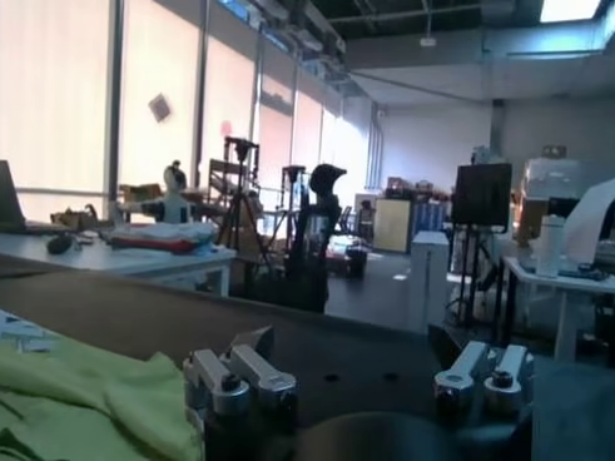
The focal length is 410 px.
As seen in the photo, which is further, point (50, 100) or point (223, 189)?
point (223, 189)

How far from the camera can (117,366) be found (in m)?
0.439

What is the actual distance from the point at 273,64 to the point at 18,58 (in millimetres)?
3986

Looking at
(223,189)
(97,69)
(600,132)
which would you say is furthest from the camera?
(600,132)

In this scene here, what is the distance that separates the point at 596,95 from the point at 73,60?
7.370m

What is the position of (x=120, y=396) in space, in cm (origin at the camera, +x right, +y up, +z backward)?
(-16.3, -14.6, -36.8)

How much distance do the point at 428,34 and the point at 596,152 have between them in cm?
338.1

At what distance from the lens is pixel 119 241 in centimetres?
132.1

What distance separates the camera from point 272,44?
6600 mm

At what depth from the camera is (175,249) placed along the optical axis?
131.2 centimetres

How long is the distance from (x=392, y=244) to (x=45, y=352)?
7233 mm

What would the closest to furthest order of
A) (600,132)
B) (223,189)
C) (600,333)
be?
(600,333)
(223,189)
(600,132)

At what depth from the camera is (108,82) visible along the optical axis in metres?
4.146

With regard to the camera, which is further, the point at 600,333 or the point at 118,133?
the point at 118,133

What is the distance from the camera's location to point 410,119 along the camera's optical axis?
722.2cm

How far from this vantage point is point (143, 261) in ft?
3.824

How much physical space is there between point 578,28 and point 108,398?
21.890ft

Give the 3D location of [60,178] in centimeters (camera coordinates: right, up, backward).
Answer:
(-221.9, 46.7, -384.3)

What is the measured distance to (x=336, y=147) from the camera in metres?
7.895

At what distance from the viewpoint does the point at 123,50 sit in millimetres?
4239

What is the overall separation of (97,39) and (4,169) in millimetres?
3043

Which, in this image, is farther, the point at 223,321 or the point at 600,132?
the point at 600,132

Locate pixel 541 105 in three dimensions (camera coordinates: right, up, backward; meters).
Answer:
(3.956, 2.102, -6.715)
